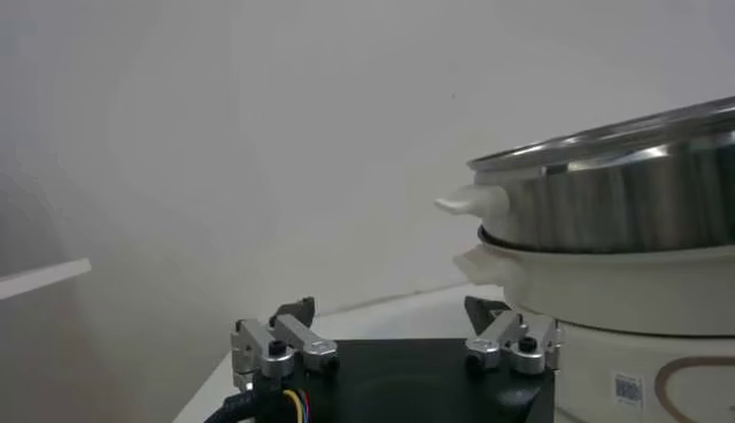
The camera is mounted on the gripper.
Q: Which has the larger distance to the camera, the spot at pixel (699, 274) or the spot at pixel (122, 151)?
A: the spot at pixel (122, 151)
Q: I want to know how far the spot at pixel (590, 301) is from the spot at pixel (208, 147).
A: 609 mm
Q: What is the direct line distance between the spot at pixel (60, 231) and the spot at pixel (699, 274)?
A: 877 mm
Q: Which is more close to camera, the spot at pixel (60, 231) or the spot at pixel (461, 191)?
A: the spot at pixel (461, 191)
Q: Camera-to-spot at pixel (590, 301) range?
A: 258 mm
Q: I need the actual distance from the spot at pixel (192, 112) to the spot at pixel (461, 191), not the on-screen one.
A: 513 mm
